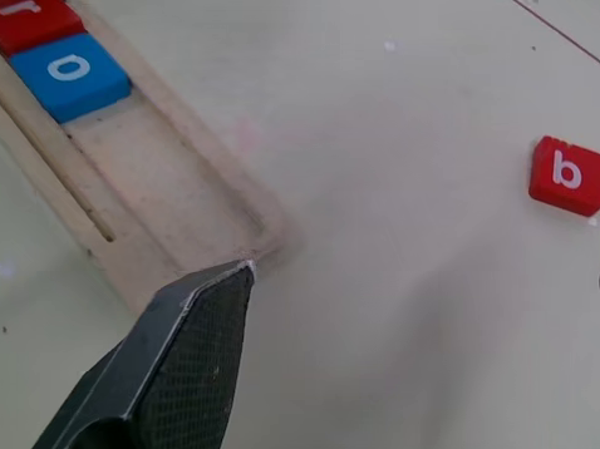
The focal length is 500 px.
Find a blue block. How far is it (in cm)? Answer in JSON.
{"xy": [72, 74], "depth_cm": 18.2}
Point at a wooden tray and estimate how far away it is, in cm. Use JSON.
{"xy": [158, 201], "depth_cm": 17.2}
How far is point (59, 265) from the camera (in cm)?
15.5
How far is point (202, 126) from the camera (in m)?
0.191
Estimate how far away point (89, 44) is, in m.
0.191
